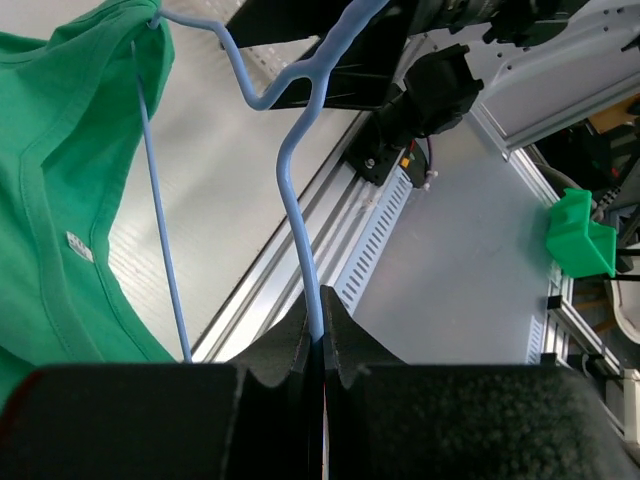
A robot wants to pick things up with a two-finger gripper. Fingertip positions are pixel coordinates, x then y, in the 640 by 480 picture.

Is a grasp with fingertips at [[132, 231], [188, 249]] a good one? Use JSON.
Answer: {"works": true}

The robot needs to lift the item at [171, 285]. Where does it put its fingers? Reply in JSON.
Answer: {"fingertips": [[148, 256], [181, 252]]}

